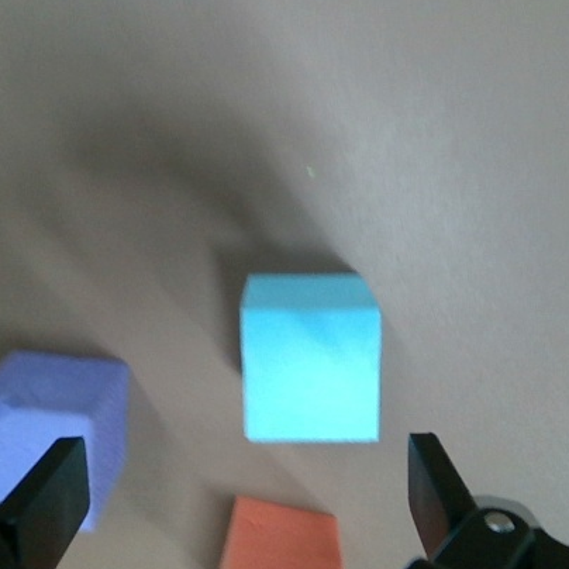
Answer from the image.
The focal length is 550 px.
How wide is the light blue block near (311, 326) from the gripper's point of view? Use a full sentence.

The real-world width of the light blue block near (311, 326) is close to 58 mm.

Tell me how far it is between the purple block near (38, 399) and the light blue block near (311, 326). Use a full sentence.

As the crow flies, the purple block near (38, 399) to the light blue block near (311, 326) is 134 mm.

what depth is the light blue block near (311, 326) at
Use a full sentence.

The estimated depth of the light blue block near (311, 326) from the camera is 228 mm.

